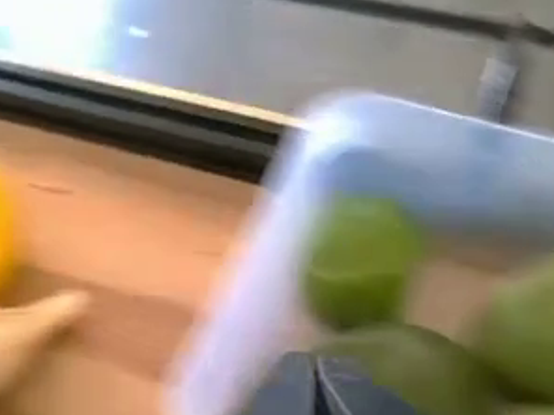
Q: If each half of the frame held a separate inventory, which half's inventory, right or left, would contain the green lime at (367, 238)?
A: right
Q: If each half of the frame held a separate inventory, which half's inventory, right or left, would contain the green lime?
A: right
